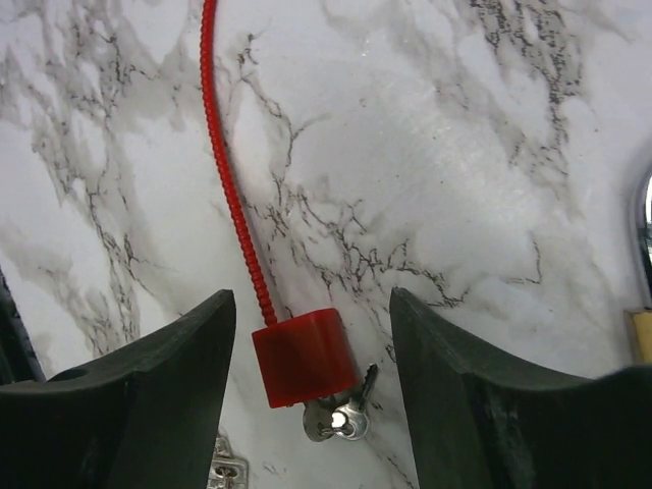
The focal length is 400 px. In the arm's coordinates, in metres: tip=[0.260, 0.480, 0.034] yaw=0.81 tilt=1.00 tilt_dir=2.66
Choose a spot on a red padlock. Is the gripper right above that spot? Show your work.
Red padlock: pixel (302, 351)
Where the gripper would land: (330, 297)
Gap right in the picture: about -0.004 m
Gap up in the picture: about -0.019 m
Picture right, in the arm's axes = (cos(yaw), sin(yaw)) = (cos(0.81), sin(0.81)) = (0.689, 0.724)
Picture up, in the arm's axes = (-sin(yaw), cos(yaw)) = (-0.724, 0.689)
Move = gap right * picture right + gap up * picture up = -0.004 * (0.689, 0.724) + (-0.019) * (-0.724, 0.689) = (0.011, -0.016) m
Target = tip + move = (0.260, 0.480) + (0.011, -0.016) = (0.271, 0.464) m
Distance to move = sqrt(0.011^2 + (-0.016)^2) = 0.019 m
Lined up (within 0.02 m)? 0.019 < 0.02, so yes
